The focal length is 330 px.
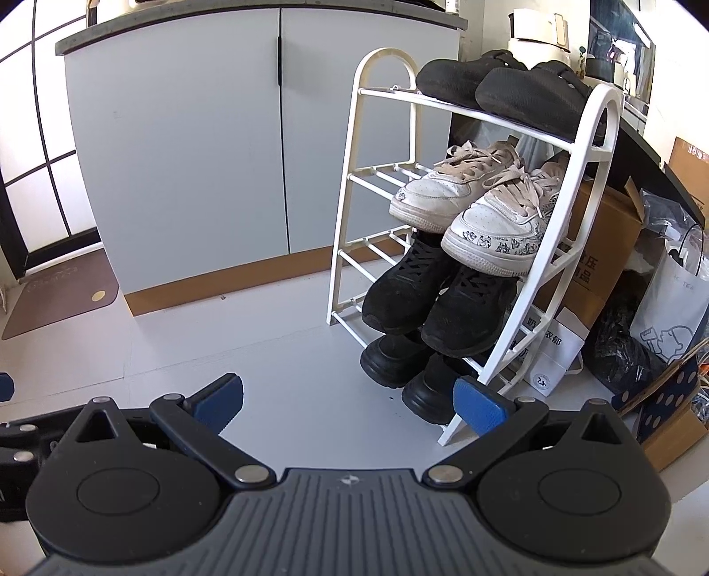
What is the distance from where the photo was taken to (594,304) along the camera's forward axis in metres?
0.67

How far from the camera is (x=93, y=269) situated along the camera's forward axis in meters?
1.00

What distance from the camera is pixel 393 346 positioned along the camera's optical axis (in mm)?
628

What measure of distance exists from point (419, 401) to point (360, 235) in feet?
1.88

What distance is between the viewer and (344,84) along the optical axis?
2.184 feet

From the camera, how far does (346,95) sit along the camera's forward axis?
2.259 feet

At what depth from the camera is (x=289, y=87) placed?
24.61 inches

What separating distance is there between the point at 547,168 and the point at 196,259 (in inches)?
32.17

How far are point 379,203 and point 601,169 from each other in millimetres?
651

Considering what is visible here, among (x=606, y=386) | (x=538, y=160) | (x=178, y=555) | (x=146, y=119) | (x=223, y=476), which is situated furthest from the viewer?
(x=538, y=160)

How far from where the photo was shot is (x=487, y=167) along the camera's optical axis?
422 mm

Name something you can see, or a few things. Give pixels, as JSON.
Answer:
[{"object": "white shoe rack", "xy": [594, 133]}]

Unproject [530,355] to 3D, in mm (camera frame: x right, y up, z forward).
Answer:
(396, -124, 643)

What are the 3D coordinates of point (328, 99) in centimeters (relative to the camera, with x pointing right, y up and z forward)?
(-5.4, 47.7, 67.9)

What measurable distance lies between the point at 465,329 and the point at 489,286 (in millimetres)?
90

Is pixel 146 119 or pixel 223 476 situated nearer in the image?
pixel 223 476

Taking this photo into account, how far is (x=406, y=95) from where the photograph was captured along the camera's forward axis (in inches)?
17.13
